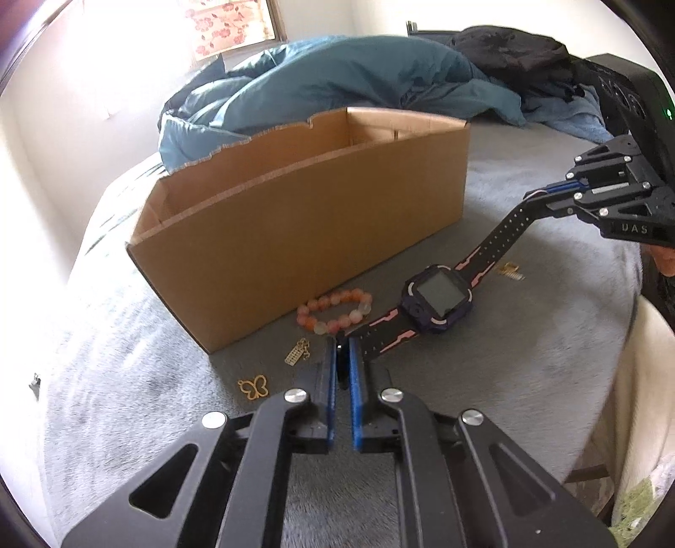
**Question:** Tell me how far into the scene the small gold charm at (297,353) sits, measured from the camera.
**Answer:** Roughly 17.6 cm.

**Question:** What's the camera depth reading for the blue quilt at (337,80)?
**Answer:** It's roughly 44.0 cm from the lens.

**Question:** How far apart are the grey blanket at (527,358) and the blue quilt at (337,80) in real space, point to point?
**Answer:** roughly 59.6 cm

**Question:** is the spot at (393,253) nearer to camera compared to the open cardboard box at (304,219)
**Answer:** No

**Question:** In this photo, does the grey blanket at (527,358) lie less than 7.2 cm from the point the shot was taken from?
**Answer:** No

**Question:** How far away does the spot at (342,93) sit from the point where this was shot?
**Answer:** Roughly 47.4 cm from the viewpoint.

**Question:** Tell me the distance from the viewpoint to the spot at (212,110).
**Answer:** Roughly 49.1 cm from the viewpoint.

